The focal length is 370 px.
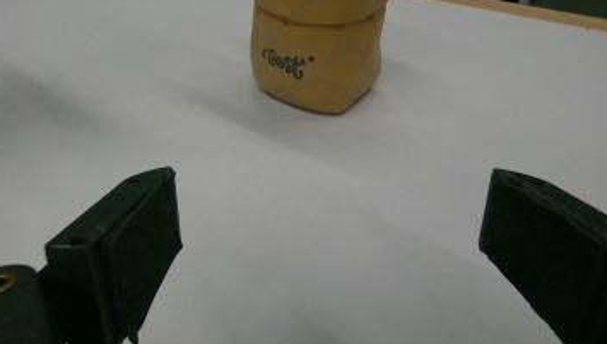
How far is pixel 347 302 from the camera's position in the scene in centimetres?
14.4

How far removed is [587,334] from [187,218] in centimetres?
15.2

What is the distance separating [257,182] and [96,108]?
13.5 cm

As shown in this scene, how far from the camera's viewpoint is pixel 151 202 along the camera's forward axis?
0.077 metres

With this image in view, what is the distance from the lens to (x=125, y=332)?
67mm

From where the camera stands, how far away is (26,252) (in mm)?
163

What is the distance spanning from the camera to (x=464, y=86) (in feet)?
0.838

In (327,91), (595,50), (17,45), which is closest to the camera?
(327,91)

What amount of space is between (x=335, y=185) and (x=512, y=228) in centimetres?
10.9

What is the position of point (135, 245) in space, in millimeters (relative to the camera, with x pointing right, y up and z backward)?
(-32, -14, -71)

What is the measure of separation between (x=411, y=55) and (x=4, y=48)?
1.132 feet

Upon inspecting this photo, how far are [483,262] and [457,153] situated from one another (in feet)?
0.232

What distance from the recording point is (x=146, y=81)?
10.65 inches

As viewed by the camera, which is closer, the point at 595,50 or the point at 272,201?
the point at 272,201

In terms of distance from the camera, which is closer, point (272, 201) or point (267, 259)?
point (267, 259)

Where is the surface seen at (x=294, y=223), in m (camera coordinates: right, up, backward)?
(-0.004, -0.024, -0.173)

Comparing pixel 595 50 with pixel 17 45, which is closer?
pixel 595 50

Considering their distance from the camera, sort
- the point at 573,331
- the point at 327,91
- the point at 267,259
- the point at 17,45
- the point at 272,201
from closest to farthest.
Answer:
the point at 573,331 < the point at 267,259 < the point at 272,201 < the point at 327,91 < the point at 17,45

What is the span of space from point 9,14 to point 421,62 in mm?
407

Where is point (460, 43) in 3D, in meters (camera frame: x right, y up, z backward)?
(0.128, 0.104, -0.303)

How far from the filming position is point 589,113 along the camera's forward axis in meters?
0.230

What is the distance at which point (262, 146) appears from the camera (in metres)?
0.214

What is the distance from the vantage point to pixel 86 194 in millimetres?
188
